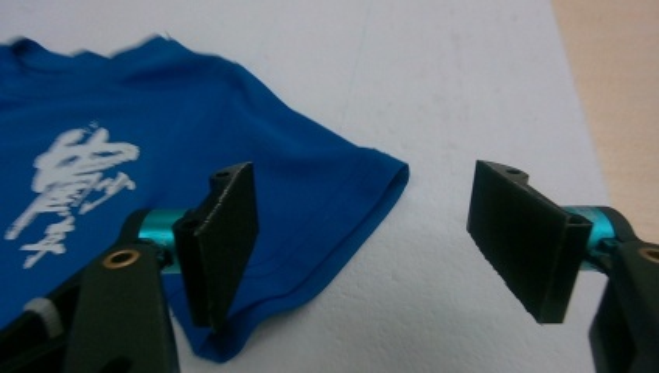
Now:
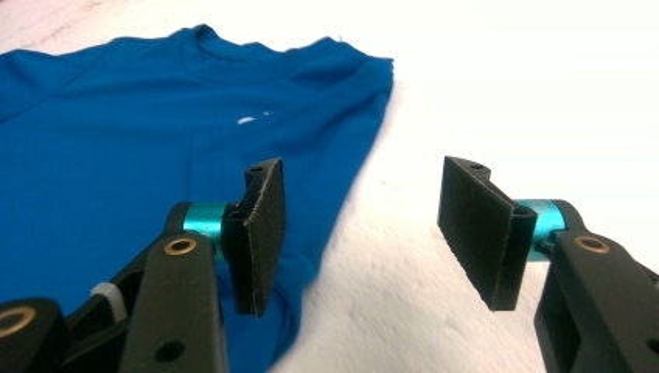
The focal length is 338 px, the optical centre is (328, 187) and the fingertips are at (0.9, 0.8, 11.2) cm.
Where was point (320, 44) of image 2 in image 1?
[151, 44]
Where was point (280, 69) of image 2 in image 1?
[109, 73]
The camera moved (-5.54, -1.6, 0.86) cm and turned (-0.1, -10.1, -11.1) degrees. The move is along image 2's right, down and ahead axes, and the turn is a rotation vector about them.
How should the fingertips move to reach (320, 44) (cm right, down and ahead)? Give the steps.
Same point in image 1: (151, 44)
Lens distortion: small
Corrected for the turn = (151, 44) rotated by (0.1, 10.1, 11.1) degrees = (249, 29)
Parallax in x = 249 - 320 = -71 px
Pixels from centre = 249 - 328 = -79 px
Depth = (focal length * move right - pixels from centre * move ahead) / parallax = (338 * (-5.54) - (-79) * 0.86) / (-71) = (-1872.52 - (-67.94)) / (-71) = -1804.58 / (-71) = 25.4 cm
Right of the camera = (x - centre x) * depth / focal length = (320 - 328) * 25.4 / 338 = -0.6 cm
Down from the camera = (y - centre y) * depth / focal length = (44 - 187) * 25.4 / 338 = -10.7 cm
From the fingertips = (right, down, depth) - fingertips = (-0.6, -10.7, 25.4) - (0.9, 0.8, 11.2) = (-1.5, -11.5, 14.2) cm
Would closing now pinch that exact spot? no
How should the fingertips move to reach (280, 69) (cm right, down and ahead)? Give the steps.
Same point in image 1: (109, 73)
Lens distortion: small
Corrected for the turn = (109, 73) rotated by (0.1, 10.1, 11.1) degrees = (208, 51)
Parallax in x = 208 - 280 = -72 px
Pixels from centre = 208 - 328 = -120 px
Depth = (focal length * move right - pixels from centre * move ahead) / parallax = (338 * (-5.54) - (-120) * 0.86) / (-72) = (-1872.52 - (-103.2)) / (-72) = -1769.32 / (-72) = 24.6 cm
Right of the camera = (x - centre x) * depth / focal length = (280 - 328) * 24.6 / 338 = -3.5 cm
Down from the camera = (y - centre y) * depth / focal length = (69 - 187) * 24.6 / 338 = -8.6 cm
From the fingertips = (right, down, depth) - fingertips = (-3.5, -8.6, 24.6) - (0.9, 0.8, 11.2) = (-4.4, -9.4, 13.4) cm
Would closing now pinch that exact spot? no
